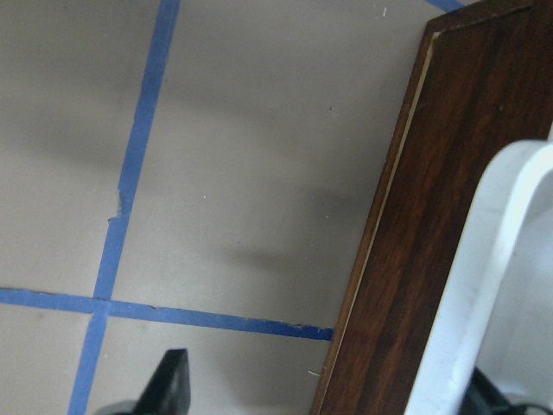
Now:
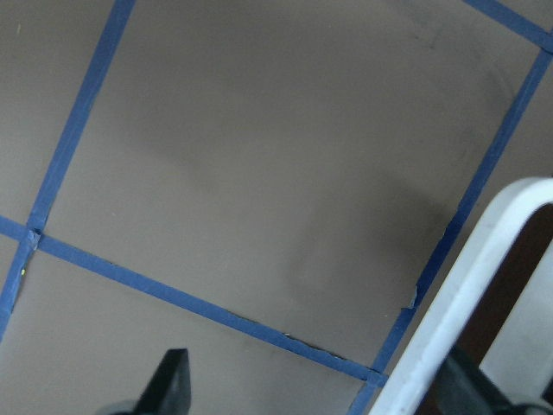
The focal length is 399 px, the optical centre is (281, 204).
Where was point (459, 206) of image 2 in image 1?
[143, 85]
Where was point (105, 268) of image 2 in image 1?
out of view
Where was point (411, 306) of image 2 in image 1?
[120, 214]
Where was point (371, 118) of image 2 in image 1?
out of view
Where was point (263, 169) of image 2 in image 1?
out of view
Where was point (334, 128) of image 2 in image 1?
out of view
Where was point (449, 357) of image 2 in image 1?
on the gripper
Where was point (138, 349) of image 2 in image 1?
out of view
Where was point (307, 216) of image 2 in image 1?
out of view
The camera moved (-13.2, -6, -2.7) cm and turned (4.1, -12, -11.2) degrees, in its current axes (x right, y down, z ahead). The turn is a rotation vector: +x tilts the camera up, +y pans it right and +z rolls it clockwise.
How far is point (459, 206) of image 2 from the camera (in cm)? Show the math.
Match in image 1: (143, 85)
Lens distortion: small
Without the rotation = (143, 85) rotated by (-4.1, 12, 11.2) degrees = (254, 105)
Shift in x = 254 - 459 = -205 px
Pixels from centre = 254 - 281 = -27 px
Depth = (focal length · move right - pixels from centre · move ahead) / shift = (399 · (-13.2) - (-27) · (-2.7)) / (-205) = (-5266.8 - 72.9) / (-205) = -5339.7 / (-205) = 26.0 cm
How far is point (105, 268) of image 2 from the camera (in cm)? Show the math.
Match in image 1: out of view, so can't triangulate
Depth ≈ 24.7 cm
